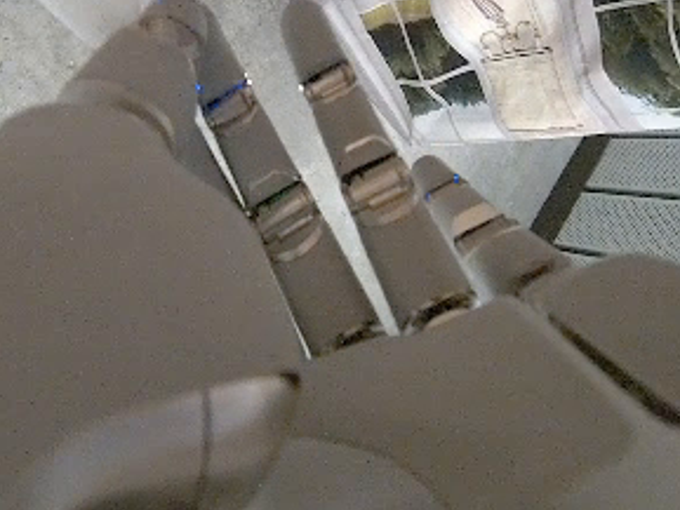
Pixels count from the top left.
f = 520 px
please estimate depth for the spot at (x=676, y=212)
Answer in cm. 139.4 cm
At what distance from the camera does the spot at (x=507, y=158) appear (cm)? 145.3 cm
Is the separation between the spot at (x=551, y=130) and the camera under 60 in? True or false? true
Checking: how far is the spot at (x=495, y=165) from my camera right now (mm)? 1425 mm
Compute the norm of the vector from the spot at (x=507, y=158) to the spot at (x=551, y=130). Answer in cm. 73.5 cm
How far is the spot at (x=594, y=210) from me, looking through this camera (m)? 1.518 m
